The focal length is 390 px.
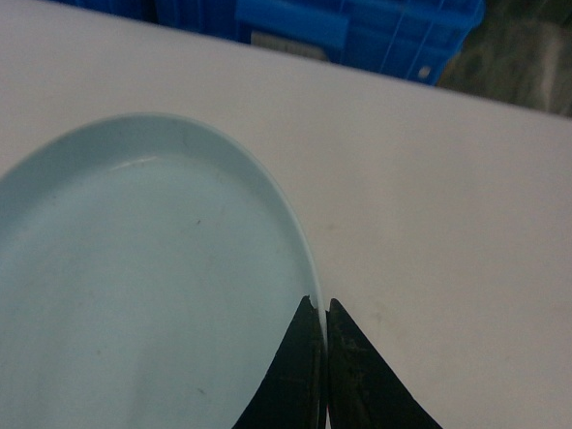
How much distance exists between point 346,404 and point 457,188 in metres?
0.24

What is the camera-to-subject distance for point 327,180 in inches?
10.66

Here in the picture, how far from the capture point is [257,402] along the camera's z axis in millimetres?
65

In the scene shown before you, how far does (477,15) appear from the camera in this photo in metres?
0.35

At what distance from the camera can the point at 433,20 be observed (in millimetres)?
342

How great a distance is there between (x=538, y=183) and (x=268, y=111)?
21.5cm

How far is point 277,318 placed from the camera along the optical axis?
4.51 inches

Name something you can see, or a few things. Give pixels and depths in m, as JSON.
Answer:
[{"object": "blue tray", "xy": [132, 302], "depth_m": 0.136}]

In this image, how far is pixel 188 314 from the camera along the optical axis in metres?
0.13

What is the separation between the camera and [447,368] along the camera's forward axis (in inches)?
8.01

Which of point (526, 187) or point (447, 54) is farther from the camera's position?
point (447, 54)

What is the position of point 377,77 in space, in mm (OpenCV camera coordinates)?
(82, -123, 352)

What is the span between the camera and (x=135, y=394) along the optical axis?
0.401 ft

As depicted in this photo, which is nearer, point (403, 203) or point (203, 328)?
point (203, 328)

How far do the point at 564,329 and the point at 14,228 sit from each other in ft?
0.96

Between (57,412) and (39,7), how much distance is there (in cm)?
36.2

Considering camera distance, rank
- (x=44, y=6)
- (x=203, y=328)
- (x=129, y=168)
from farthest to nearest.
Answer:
(x=44, y=6), (x=129, y=168), (x=203, y=328)

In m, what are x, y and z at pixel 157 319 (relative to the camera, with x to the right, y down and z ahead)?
(-0.044, 0.035, 0.130)
